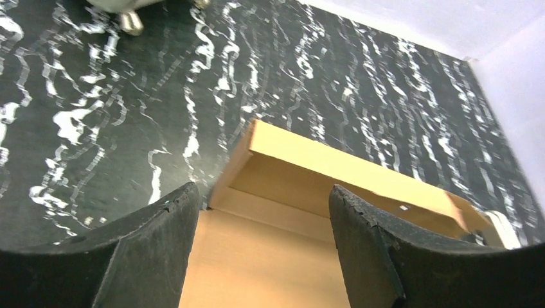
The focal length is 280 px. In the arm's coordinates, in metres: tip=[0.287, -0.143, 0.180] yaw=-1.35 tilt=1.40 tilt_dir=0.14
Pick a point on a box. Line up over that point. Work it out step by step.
Box: pixel (263, 261)
Spot straight below the gripper: (200, 246)
Offset right in the image ≈ 0.069 m
Offset up in the image ≈ -0.010 m
Image right, in the arm's axes = (cos(yaw), sin(yaw)) = (cos(-1.35), sin(-1.35)) = (0.219, -0.976)
Image up, in the arm's axes = (-sin(yaw), cos(yaw)) = (0.976, 0.219)
Move = offset right · image right + offset up · image up = 0.069 · (0.219, -0.976) + (-0.010) · (0.976, 0.219) = (0.005, -0.070) m
Goal = tip + move = (0.287, -0.143) + (0.005, -0.070) = (0.292, -0.213) m
Distance to move = √(0.005² + (-0.070)²) = 0.070 m
Lined up before moving (within 0.02 m)? 0.070 ≥ 0.02, so no
